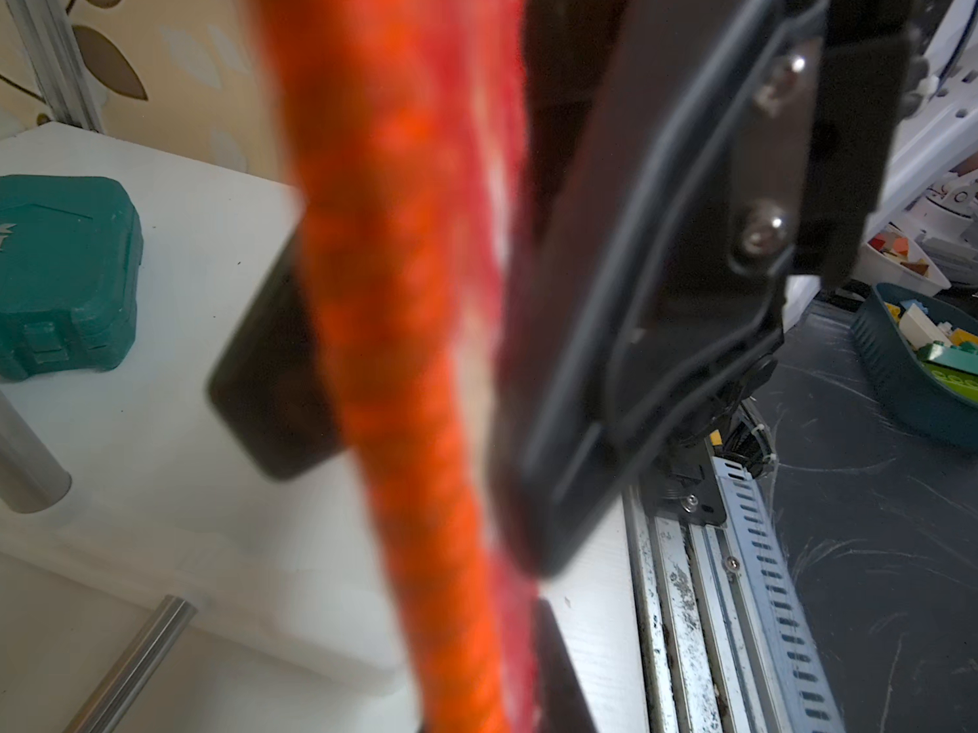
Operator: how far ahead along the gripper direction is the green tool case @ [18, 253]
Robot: 10.1in.
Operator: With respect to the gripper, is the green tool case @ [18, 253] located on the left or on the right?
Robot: Left!
